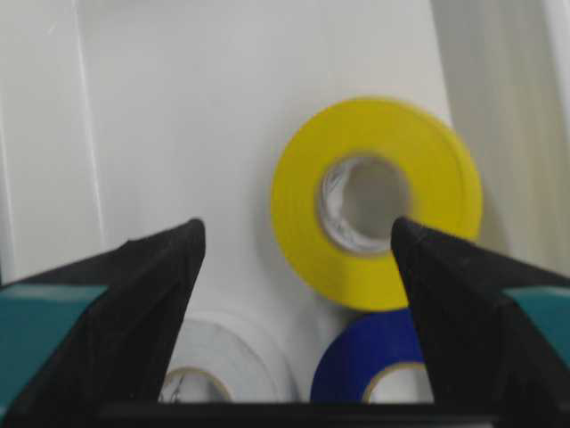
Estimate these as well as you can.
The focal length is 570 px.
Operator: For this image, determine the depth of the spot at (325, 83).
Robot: 22.9 centimetres
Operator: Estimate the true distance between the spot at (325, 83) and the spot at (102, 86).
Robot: 10.4 centimetres
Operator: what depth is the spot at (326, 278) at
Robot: 20.4 centimetres
